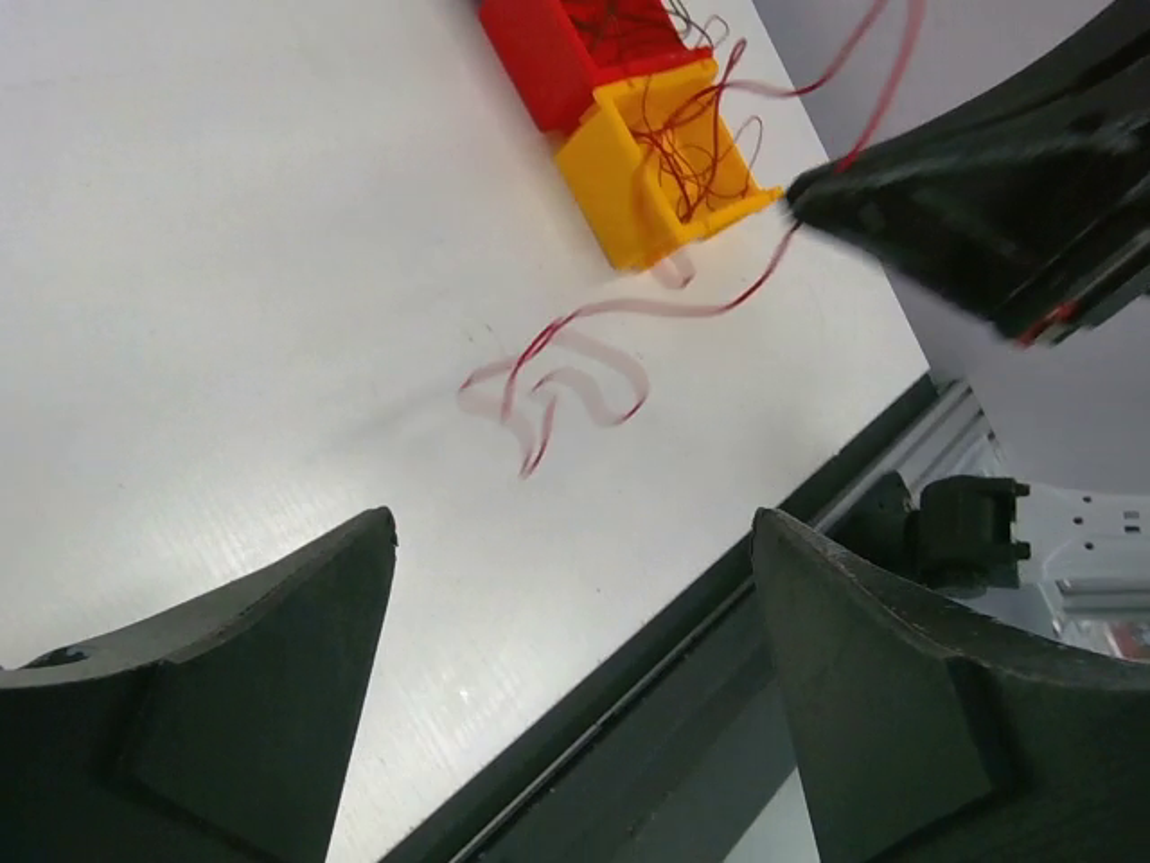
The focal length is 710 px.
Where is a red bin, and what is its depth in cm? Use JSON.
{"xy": [561, 49], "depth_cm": 48.1}
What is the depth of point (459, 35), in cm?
51.7
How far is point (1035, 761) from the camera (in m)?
0.058
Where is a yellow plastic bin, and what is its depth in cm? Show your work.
Location: (629, 196)
Edge pixels: (619, 81), (700, 237)
Size in pixels = sqrt((700 - 619)^2 + (237 - 81)^2) = 176 px
Actual size: about 12.1 cm
Depth = focal length * actual size / size in pixels = 710 * 12.1 / 176 = 48.8 cm
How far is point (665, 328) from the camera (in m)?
0.572
